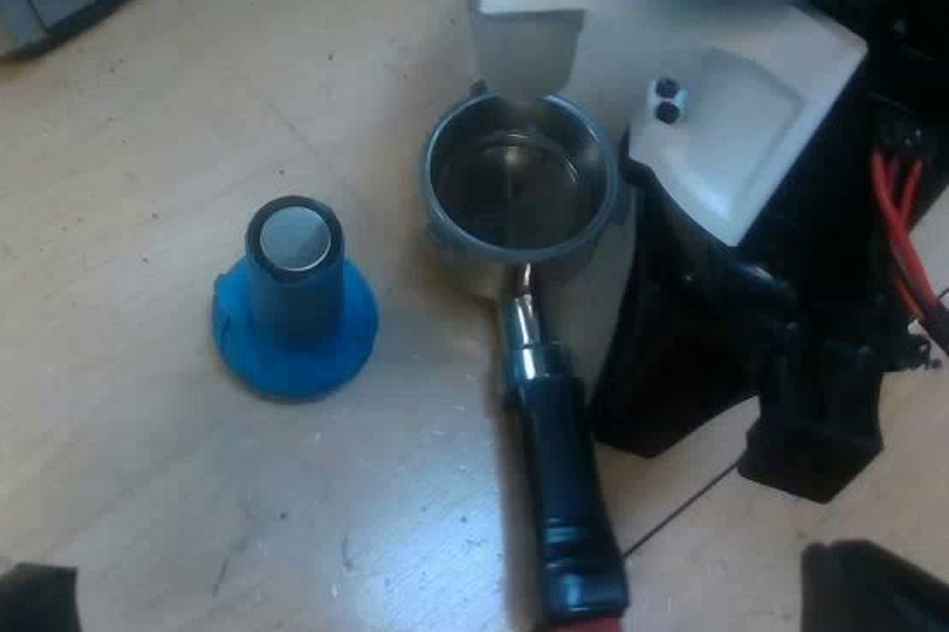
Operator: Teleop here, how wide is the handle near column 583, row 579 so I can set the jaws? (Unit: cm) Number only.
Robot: 2.0
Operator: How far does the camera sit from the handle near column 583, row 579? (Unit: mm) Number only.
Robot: 292
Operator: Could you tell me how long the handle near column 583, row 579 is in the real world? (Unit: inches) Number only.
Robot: 2.8
